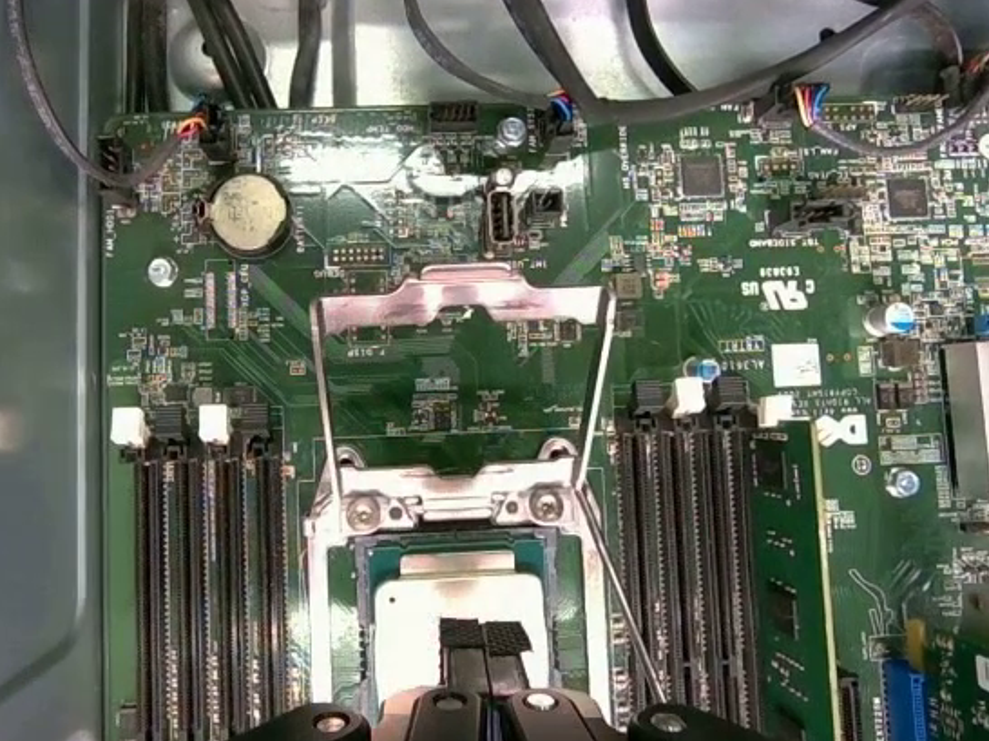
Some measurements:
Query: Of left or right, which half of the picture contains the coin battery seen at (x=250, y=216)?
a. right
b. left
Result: b
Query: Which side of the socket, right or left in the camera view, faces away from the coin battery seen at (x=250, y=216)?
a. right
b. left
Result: a
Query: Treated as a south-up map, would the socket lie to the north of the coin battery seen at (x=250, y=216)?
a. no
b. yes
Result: b
